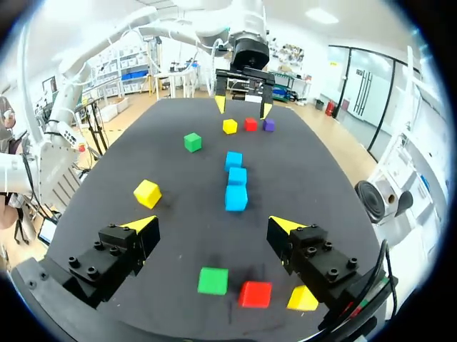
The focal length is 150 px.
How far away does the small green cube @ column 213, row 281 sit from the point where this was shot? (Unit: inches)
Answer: 5.0 inches
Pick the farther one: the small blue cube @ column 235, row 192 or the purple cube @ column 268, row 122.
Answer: The purple cube
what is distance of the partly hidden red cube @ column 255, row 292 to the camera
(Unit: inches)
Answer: 4.5 inches
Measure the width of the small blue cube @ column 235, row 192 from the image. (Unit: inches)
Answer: 1.3 inches
